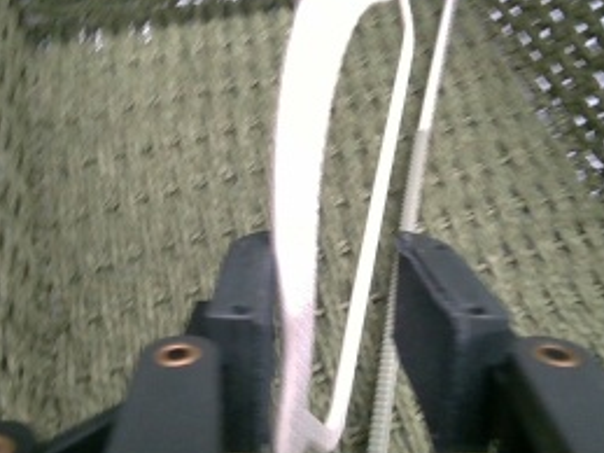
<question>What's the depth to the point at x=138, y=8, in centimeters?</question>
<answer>27 cm.</answer>
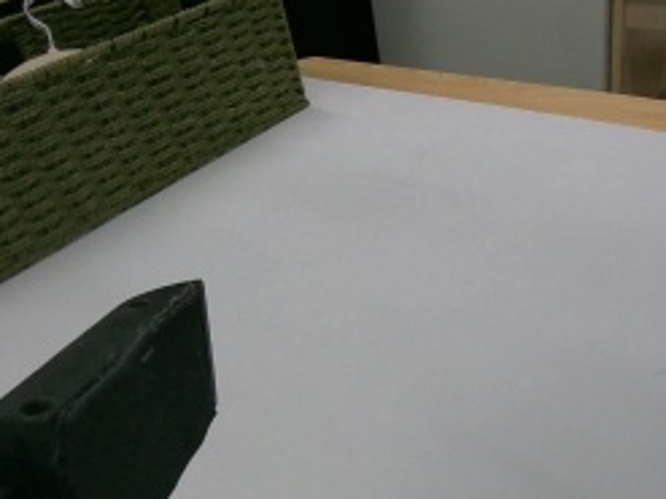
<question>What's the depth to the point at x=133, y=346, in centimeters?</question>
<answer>8 cm.</answer>
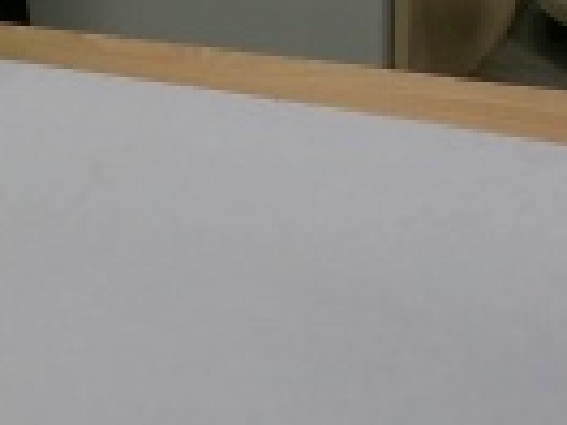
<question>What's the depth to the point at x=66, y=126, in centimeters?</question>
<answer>51 cm.</answer>
